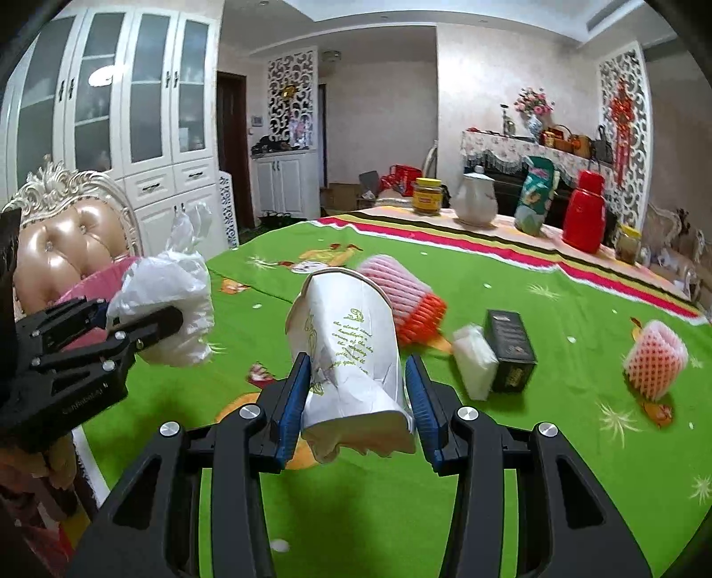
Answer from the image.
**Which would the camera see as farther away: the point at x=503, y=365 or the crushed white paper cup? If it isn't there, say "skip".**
The point at x=503, y=365.

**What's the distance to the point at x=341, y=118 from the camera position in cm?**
362 centimeters.

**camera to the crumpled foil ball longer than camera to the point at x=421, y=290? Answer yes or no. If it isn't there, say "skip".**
skip

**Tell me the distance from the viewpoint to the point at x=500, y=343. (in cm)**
22 centimeters.

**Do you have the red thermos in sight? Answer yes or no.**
Yes.

